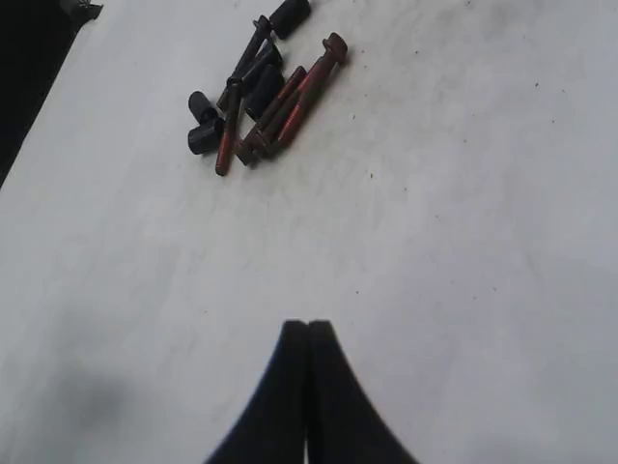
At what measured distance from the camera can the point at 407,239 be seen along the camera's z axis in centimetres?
21.5

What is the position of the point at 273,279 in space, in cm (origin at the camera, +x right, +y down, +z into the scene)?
(-2.1, 3.5, 24.7)

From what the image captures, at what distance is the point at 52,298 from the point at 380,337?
282 millimetres

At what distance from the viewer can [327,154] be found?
0.279m

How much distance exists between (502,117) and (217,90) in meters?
0.240

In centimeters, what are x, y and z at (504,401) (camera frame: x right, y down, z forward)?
(6.4, 6.5, 16.4)

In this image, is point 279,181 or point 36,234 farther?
point 36,234

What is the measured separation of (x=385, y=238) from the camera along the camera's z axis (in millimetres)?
221

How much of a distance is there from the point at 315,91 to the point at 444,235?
148 millimetres

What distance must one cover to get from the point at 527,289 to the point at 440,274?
34mm

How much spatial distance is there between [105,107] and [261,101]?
0.246m

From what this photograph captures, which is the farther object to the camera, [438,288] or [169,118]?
[169,118]

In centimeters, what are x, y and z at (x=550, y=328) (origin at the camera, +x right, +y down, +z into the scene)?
(8.2, 4.0, 16.7)

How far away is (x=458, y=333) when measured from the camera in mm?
182

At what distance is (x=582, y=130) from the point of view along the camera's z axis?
196 mm

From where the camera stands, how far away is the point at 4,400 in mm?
337

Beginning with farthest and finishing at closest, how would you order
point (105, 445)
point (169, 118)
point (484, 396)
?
point (169, 118) → point (105, 445) → point (484, 396)

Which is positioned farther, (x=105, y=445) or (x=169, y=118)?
(x=169, y=118)

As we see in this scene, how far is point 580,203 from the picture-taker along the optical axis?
18.2 centimetres

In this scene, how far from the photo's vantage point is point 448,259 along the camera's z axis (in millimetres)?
199

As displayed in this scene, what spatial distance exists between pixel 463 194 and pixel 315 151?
0.104m

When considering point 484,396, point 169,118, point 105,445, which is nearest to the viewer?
point 484,396

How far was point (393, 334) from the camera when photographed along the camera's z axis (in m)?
0.196
